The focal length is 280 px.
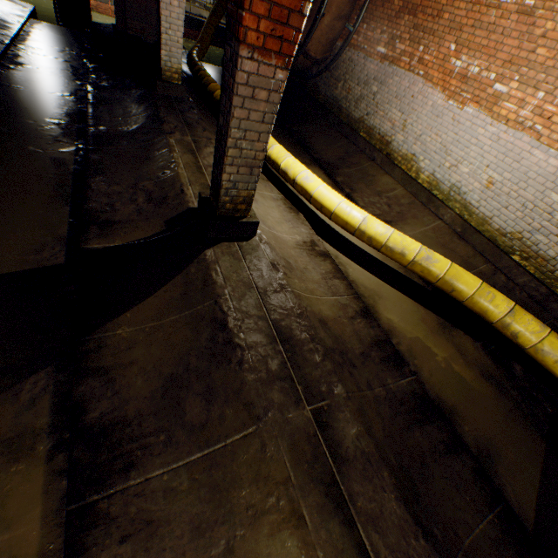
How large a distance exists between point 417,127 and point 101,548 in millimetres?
8001

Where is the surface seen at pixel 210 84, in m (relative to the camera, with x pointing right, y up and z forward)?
(-1.76, 5.01, 7.17)

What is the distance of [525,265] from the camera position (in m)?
4.79

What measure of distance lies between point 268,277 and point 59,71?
801 cm

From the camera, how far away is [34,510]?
1813mm

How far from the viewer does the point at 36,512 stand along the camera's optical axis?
1.81m

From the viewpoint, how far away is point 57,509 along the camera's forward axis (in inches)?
72.6

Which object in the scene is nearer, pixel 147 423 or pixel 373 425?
pixel 147 423

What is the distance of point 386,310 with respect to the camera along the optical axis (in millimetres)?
4129

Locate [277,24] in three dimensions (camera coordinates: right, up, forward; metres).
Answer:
(-0.01, 1.99, 2.18)

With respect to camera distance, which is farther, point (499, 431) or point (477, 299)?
point (477, 299)

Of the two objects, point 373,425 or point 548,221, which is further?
point 548,221

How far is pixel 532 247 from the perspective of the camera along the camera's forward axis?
15.4 ft

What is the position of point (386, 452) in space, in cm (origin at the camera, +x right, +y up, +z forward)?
(89, -144, 231)

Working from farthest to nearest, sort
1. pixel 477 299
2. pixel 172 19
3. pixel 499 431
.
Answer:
pixel 172 19 > pixel 477 299 > pixel 499 431

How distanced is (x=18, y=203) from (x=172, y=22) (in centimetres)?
479

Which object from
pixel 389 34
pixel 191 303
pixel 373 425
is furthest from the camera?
pixel 389 34

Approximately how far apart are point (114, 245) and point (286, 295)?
214 centimetres

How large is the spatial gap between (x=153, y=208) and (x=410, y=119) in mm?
6035

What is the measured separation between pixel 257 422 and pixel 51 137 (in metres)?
5.75

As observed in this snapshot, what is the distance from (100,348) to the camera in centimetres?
249

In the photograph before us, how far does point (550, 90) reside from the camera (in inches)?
167

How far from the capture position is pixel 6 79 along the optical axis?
571cm
